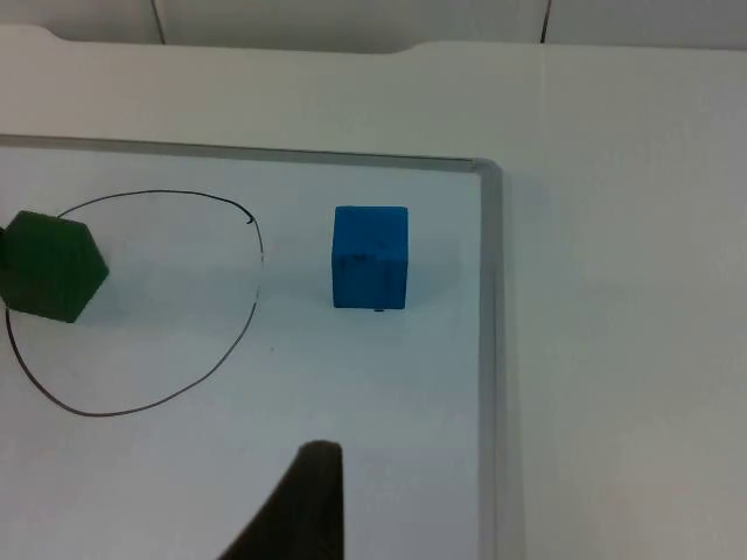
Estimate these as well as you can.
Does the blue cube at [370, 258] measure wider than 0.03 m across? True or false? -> True.
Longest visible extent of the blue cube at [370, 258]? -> 0.069 m.
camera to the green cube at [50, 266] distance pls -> 0.451 m.
